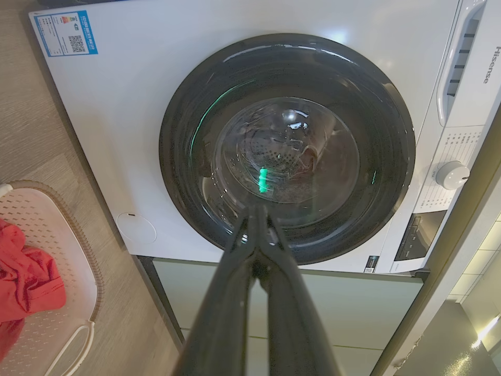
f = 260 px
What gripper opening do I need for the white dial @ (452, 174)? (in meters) 0.056m
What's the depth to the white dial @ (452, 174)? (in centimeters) 46.6cm
